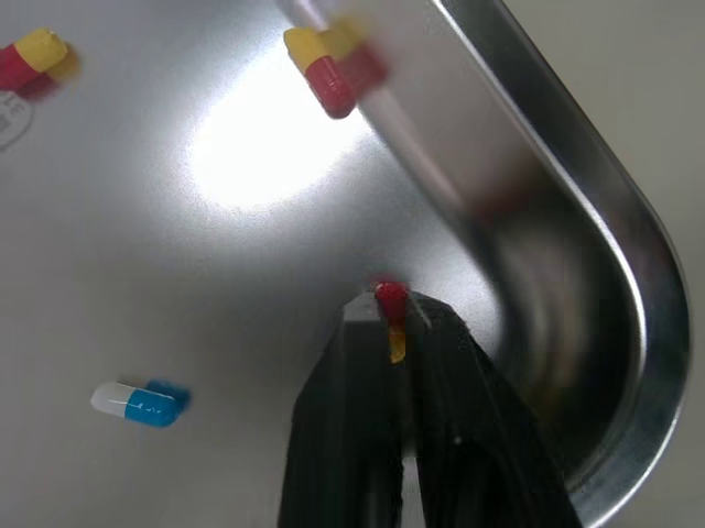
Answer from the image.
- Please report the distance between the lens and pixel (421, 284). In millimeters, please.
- About 109 mm.
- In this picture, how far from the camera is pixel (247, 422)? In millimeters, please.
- About 111 mm.
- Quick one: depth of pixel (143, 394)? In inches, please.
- About 4.3 in.
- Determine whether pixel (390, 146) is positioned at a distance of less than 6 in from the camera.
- Yes.
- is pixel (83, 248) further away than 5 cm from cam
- Yes.
